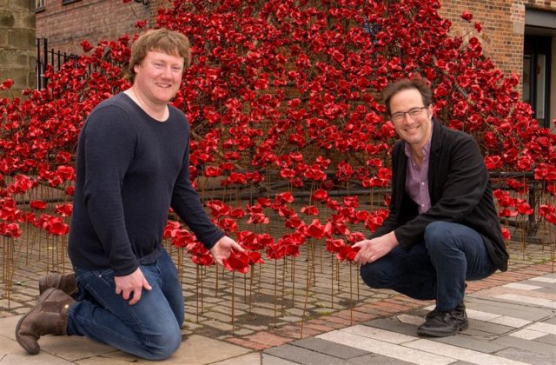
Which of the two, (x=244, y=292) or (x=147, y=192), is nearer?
(x=147, y=192)

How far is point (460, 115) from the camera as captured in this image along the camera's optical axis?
351 inches

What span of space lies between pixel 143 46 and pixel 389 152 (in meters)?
4.32

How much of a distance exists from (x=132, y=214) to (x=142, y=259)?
0.26 metres

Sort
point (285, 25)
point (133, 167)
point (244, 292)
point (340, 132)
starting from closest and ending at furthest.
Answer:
point (133, 167) → point (244, 292) → point (340, 132) → point (285, 25)

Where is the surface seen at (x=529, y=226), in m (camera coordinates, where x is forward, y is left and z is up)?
(8.66, -2.62, -0.46)

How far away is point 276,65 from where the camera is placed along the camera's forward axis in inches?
360

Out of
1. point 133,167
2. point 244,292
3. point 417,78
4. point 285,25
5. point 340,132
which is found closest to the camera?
point 133,167

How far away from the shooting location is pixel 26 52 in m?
12.0

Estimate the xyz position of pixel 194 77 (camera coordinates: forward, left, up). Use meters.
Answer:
(8.81, 0.89, 1.11)

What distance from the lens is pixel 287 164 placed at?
678 centimetres

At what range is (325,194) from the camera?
19.3ft

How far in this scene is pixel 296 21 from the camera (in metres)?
9.54

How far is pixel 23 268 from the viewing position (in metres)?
6.80

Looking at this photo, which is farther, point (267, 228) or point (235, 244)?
point (267, 228)

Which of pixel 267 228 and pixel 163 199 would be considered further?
pixel 267 228

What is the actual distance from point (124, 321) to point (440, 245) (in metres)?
1.67

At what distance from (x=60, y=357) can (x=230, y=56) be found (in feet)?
17.6

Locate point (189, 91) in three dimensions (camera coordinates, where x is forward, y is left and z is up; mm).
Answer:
(8133, 863, 889)

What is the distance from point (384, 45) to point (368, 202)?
2185mm

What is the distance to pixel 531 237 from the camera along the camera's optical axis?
27.8 ft

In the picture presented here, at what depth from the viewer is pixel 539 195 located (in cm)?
836

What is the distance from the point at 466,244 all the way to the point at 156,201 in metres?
1.66
